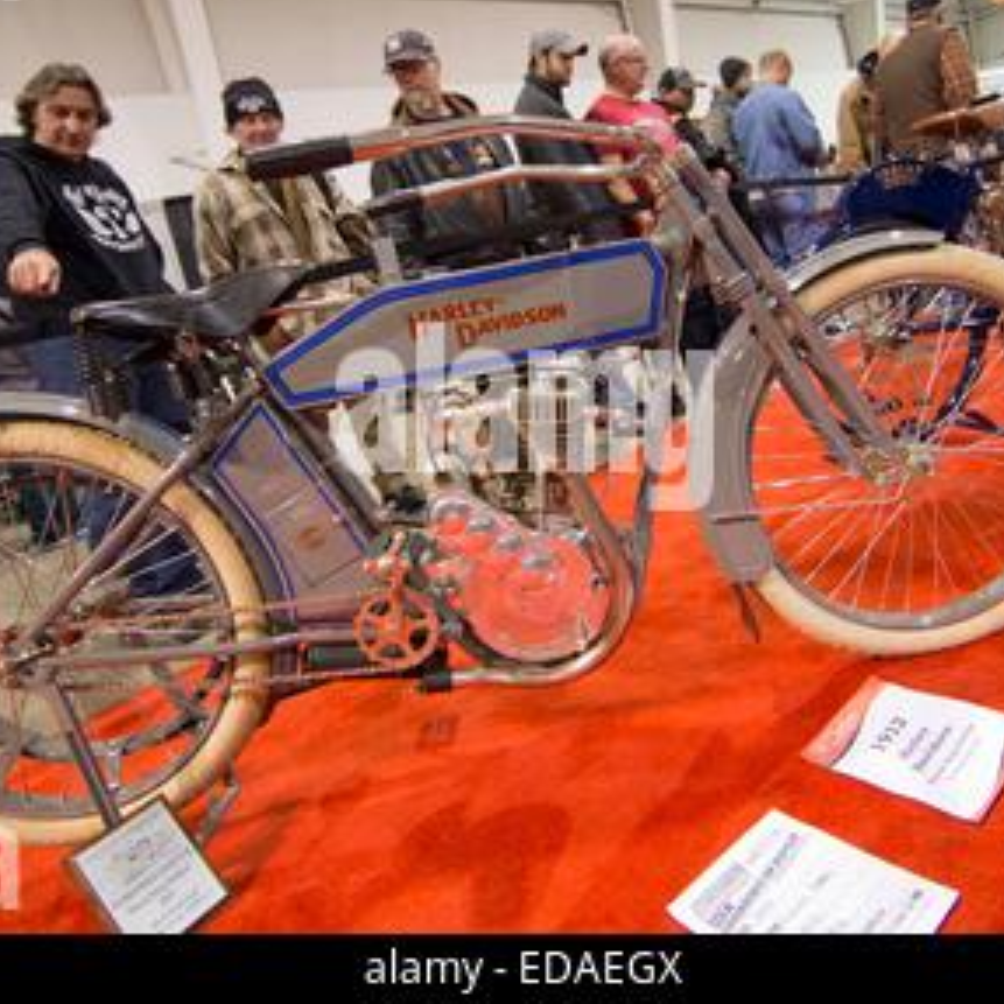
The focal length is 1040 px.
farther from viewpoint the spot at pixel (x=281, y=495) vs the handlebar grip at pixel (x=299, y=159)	The spot at pixel (x=281, y=495).
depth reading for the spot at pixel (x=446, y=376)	4.8 feet.
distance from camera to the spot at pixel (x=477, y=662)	5.2 feet.
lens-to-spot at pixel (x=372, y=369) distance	4.8 feet.
